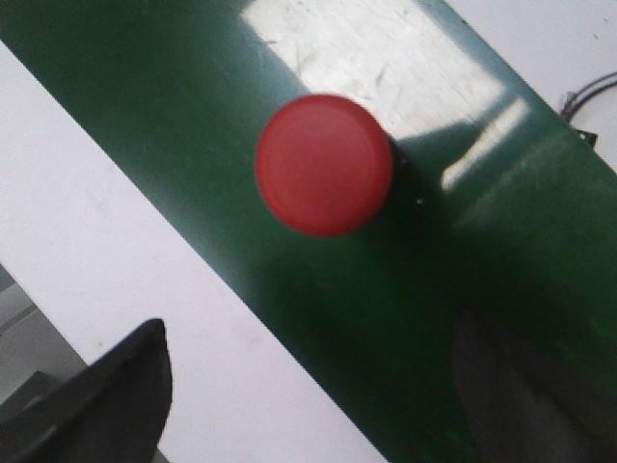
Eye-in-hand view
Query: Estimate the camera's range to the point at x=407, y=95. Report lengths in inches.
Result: 6.9 inches
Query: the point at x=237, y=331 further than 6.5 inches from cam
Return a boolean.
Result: true
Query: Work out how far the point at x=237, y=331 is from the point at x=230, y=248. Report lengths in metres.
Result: 0.095 metres
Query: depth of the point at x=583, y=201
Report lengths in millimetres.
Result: 169 millimetres
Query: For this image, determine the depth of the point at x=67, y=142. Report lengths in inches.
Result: 11.2 inches
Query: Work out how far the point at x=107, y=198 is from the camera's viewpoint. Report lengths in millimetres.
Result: 277 millimetres
